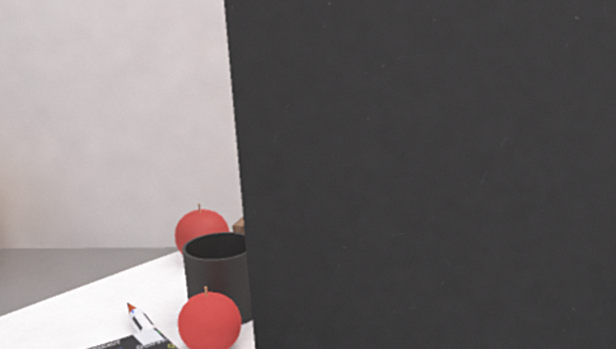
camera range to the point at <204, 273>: 105.9 cm
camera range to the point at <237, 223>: 129.2 cm
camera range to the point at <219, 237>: 112.5 cm
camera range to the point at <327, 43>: 56.7 cm
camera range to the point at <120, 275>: 122.1 cm
